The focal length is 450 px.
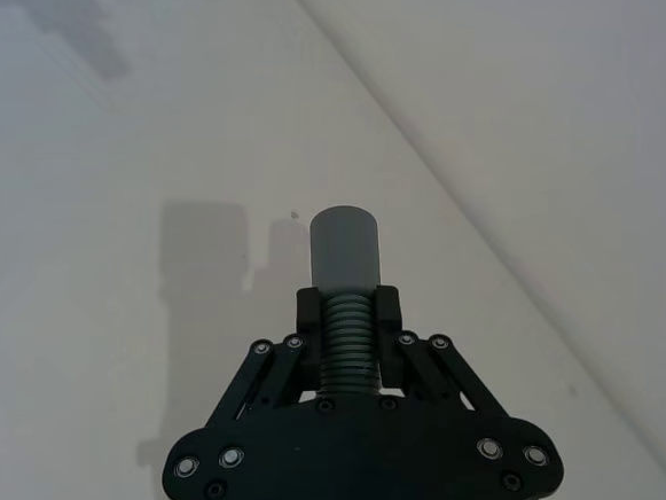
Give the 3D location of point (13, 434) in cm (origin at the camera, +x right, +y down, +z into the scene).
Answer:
(-13.2, 7.6, 18.4)

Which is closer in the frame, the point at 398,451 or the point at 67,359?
the point at 398,451

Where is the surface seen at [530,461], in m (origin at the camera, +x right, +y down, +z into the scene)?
(0.044, 0.047, 0.100)

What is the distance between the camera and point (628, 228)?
11.95 inches

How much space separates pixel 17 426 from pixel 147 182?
0.140m

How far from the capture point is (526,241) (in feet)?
1.193

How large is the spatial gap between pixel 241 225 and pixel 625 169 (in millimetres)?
248

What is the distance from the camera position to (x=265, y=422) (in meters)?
0.116

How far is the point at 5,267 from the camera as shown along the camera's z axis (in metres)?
0.211

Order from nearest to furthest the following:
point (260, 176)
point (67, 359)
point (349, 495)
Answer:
point (349, 495), point (67, 359), point (260, 176)

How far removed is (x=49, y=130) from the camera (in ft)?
0.809

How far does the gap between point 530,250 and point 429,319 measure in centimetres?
11.7

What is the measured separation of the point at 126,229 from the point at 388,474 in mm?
205

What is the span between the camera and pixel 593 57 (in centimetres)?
27.1

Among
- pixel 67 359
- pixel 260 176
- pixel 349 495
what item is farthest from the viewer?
pixel 260 176

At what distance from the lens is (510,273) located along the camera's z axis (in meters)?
0.369

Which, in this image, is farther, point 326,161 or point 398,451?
point 326,161

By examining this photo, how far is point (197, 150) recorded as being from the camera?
0.287 metres

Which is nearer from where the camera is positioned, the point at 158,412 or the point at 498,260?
the point at 158,412

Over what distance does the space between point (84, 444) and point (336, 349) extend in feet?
0.403

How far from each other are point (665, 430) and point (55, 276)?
424 mm

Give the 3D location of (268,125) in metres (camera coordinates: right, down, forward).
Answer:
(-0.045, -0.088, 0.317)

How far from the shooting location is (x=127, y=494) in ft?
0.624
